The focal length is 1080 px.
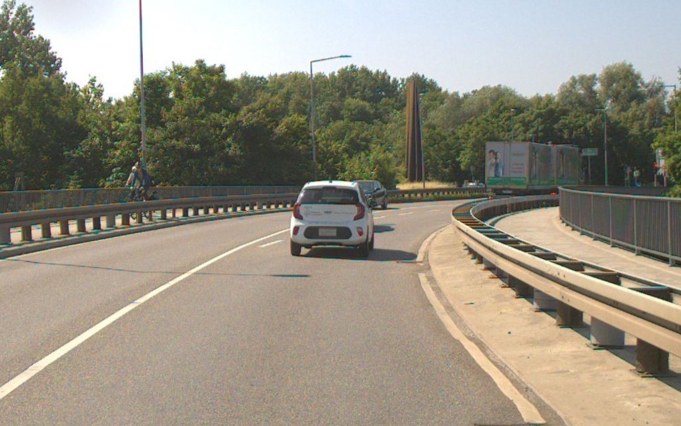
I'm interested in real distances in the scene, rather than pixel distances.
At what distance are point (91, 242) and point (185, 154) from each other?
41.8 metres

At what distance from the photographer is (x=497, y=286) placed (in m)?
14.4

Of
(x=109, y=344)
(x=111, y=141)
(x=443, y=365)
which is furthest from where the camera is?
(x=111, y=141)

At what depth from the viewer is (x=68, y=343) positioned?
9735mm

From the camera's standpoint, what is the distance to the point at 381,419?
7.01 metres

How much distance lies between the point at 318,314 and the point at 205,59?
59220 millimetres

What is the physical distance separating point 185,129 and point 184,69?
551 cm

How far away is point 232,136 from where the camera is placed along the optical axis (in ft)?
217

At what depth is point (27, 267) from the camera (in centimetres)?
1766

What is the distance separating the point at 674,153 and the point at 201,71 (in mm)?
34101

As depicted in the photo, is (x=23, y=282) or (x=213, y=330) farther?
(x=23, y=282)

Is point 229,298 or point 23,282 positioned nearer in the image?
point 229,298

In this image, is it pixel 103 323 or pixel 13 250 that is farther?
pixel 13 250

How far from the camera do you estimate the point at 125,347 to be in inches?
377

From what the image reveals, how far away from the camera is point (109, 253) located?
2093cm

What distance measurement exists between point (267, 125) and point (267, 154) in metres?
3.43

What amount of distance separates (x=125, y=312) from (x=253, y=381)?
14.2 feet

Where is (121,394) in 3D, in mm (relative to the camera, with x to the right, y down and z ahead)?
(-1536, 1217, 7504)

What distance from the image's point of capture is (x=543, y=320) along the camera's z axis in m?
11.1

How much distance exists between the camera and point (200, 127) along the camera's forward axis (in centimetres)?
6548

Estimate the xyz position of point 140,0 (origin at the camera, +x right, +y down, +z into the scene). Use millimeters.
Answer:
(-8073, -8188, 42856)

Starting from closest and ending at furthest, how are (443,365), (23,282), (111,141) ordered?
(443,365) → (23,282) → (111,141)

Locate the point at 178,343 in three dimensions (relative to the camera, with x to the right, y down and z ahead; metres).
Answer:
(-1.51, 1.16, 10.01)
